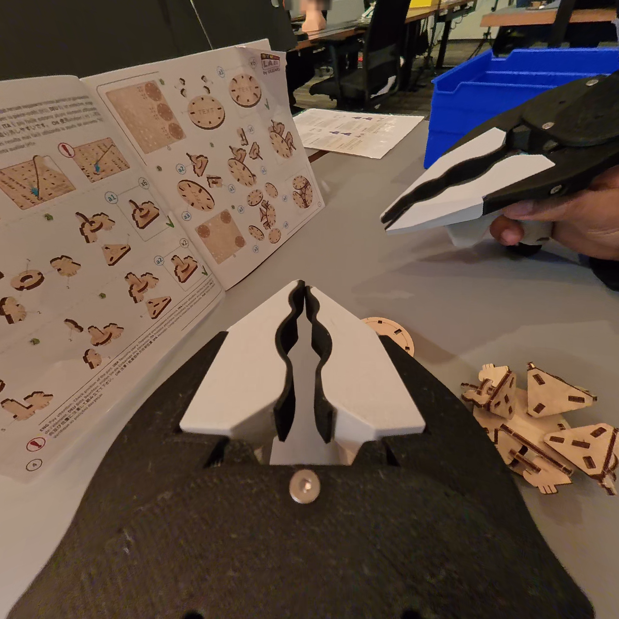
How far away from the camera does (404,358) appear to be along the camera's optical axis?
0.09 meters

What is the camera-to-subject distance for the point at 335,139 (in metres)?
0.49

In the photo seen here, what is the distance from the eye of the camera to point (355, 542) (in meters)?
0.04

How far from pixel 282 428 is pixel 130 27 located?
294 millimetres

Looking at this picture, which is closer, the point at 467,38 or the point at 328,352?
the point at 328,352

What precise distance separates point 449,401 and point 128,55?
29.7 centimetres

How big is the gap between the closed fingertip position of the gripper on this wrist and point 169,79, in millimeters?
194

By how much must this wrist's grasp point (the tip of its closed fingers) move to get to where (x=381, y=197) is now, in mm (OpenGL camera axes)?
(97, 136, -195)

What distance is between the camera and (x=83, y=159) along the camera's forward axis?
15.9cm

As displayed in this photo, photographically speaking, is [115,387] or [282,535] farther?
[115,387]

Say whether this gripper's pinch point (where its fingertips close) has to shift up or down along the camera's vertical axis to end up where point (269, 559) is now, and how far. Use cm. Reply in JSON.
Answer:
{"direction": "down", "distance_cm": 5.4}

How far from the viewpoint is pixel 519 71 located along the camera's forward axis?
394mm

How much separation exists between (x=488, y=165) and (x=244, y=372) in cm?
22.5

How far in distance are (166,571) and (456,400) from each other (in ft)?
0.23

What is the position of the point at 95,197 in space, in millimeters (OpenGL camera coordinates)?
(-137, 71, -166)

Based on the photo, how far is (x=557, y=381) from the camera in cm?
14.5

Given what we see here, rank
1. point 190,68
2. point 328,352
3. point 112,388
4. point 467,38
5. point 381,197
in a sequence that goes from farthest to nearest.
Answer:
1. point 467,38
2. point 381,197
3. point 190,68
4. point 112,388
5. point 328,352

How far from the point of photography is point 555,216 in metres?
0.18

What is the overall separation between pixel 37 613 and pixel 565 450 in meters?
0.20

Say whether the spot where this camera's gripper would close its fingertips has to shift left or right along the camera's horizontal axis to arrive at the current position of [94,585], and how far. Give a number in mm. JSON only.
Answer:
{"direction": "left", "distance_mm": 32}

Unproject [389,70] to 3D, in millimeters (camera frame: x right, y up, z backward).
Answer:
(580, 1722, -1873)

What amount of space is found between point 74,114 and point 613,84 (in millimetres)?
329

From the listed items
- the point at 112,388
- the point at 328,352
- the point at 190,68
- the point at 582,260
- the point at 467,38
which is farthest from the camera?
the point at 467,38

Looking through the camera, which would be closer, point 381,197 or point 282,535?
point 282,535

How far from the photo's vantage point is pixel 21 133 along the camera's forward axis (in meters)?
0.14

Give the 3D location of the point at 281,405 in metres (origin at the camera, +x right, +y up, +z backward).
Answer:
(-0.008, -0.026, -0.071)

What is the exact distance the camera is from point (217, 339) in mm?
93
